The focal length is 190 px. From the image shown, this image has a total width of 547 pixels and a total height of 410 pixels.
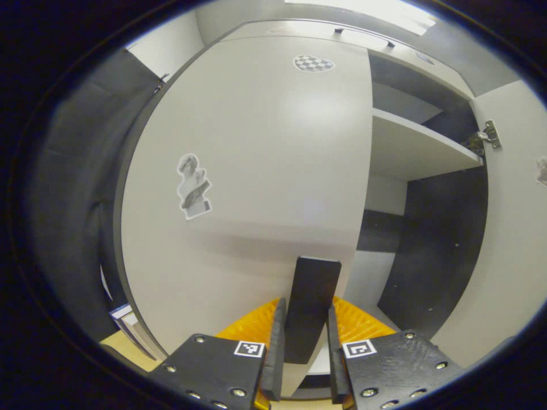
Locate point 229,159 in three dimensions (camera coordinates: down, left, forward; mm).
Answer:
(-46, 41, 156)

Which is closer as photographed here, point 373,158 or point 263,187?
point 263,187

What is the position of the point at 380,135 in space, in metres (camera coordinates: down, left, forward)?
(-0.121, -0.156, 0.222)

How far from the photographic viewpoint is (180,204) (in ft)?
0.510

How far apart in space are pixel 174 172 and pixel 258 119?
0.099 metres

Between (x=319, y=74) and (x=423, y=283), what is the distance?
47.0 cm

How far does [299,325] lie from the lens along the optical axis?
11.0 centimetres

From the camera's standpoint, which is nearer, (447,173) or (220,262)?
(220,262)

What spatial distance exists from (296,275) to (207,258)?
3.28 inches

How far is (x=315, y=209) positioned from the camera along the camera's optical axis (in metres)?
0.147

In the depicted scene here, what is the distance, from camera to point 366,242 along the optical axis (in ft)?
1.344

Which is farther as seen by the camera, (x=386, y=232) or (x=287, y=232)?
(x=386, y=232)

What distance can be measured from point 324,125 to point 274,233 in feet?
0.397

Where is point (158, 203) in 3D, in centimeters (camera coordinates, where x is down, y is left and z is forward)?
(-0.2, 11.6, 15.7)

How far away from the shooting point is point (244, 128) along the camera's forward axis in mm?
157

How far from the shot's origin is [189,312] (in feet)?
0.484

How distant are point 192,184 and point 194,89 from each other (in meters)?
0.142

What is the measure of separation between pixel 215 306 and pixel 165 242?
0.085 m

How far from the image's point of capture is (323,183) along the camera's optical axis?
0.148 m

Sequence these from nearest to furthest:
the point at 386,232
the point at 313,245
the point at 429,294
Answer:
the point at 313,245
the point at 429,294
the point at 386,232

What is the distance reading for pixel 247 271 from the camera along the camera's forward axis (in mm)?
148

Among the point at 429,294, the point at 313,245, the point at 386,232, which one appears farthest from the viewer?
the point at 386,232

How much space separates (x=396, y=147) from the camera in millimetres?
238
